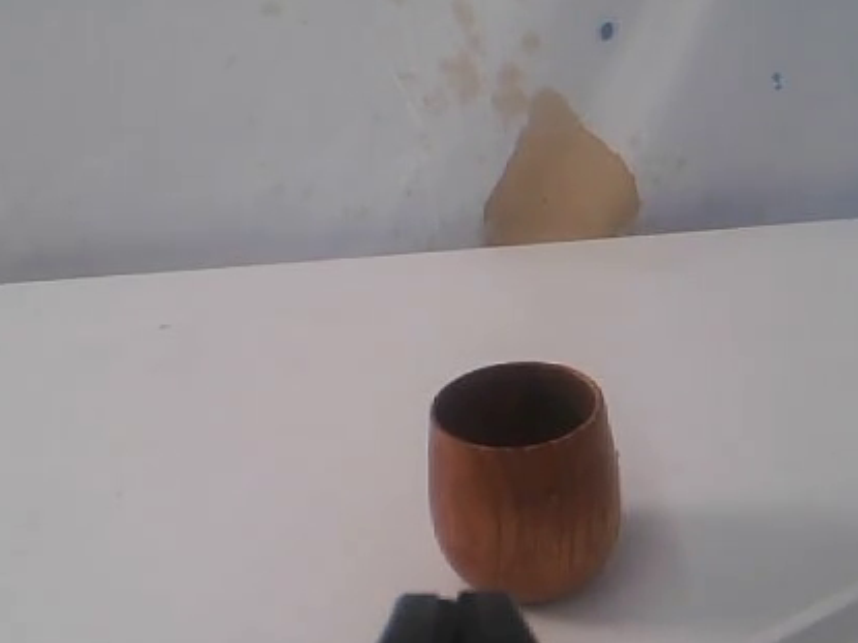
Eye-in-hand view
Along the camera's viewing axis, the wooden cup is 36.0 cm out.
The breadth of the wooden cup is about 7.2 cm.
